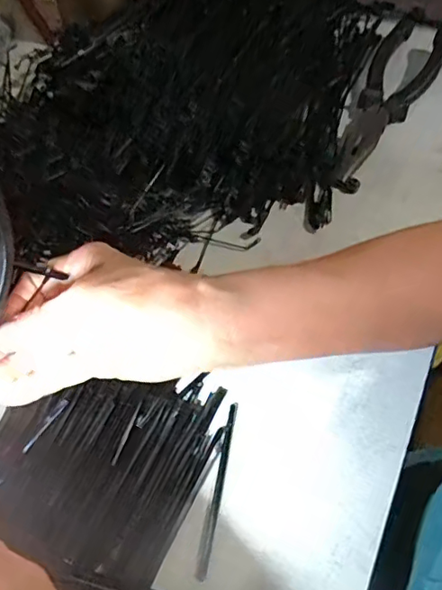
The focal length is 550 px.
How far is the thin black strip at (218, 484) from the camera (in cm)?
31.9
